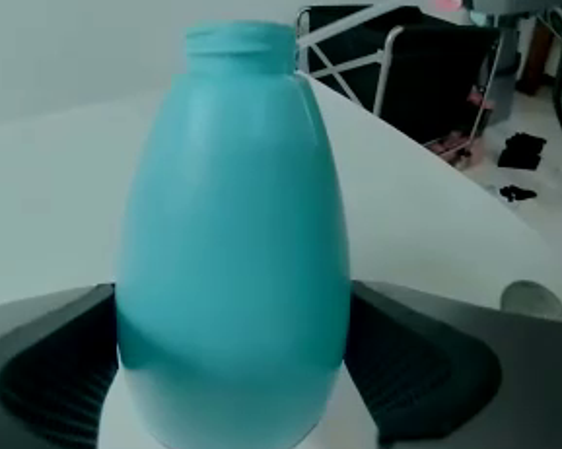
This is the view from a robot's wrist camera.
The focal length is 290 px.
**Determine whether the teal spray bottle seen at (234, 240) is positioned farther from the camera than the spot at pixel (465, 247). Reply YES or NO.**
NO

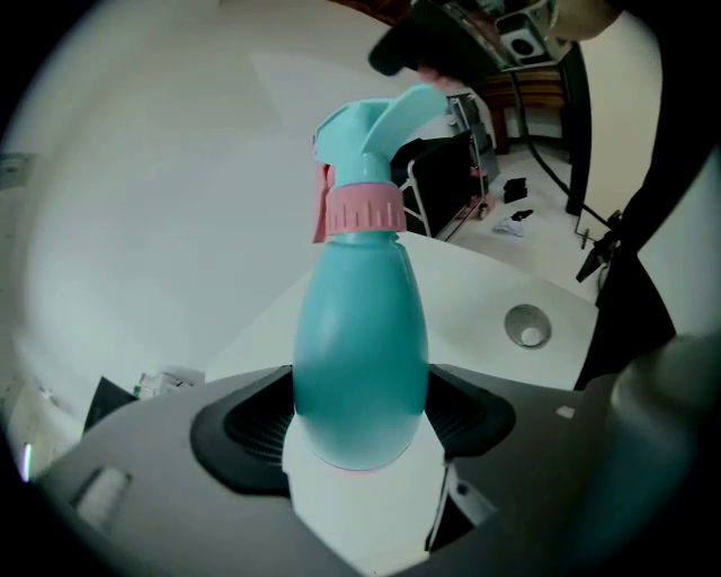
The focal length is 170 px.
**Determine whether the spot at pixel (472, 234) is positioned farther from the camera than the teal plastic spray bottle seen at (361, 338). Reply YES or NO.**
YES

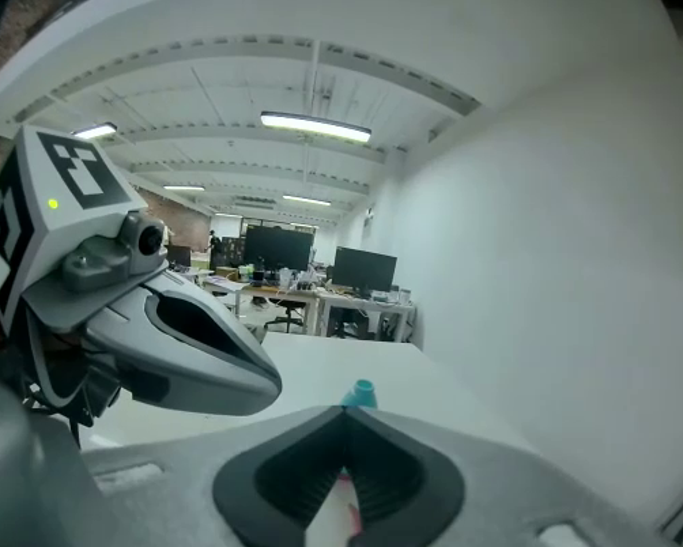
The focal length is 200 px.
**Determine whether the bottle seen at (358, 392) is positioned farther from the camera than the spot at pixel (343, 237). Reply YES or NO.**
NO

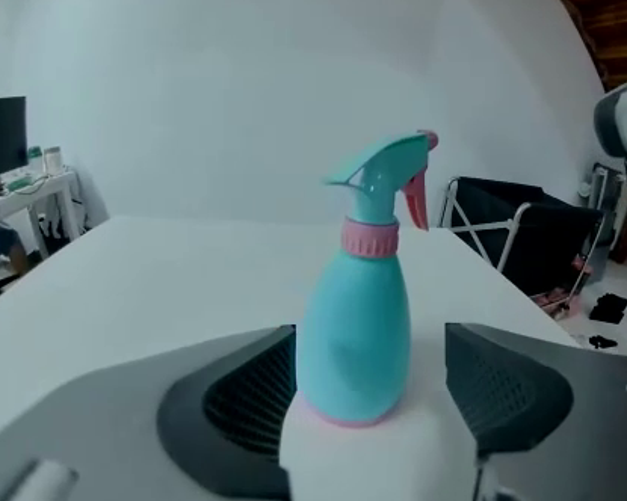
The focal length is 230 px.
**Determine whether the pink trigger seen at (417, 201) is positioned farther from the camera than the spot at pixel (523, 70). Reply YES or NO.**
NO

